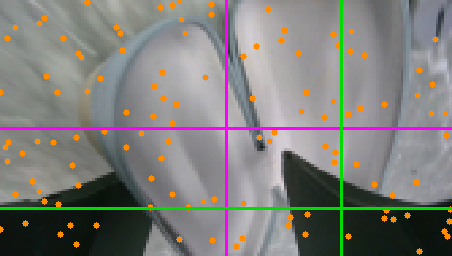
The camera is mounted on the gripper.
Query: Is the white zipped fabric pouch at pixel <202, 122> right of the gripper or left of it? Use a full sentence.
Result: In this image, the white zipped fabric pouch at pixel <202, 122> sits on the gripper's left.
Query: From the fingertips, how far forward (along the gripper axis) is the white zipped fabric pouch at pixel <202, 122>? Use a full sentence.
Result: The axial distance from the jaws to the white zipped fabric pouch at pixel <202, 122> is 1.3 cm.
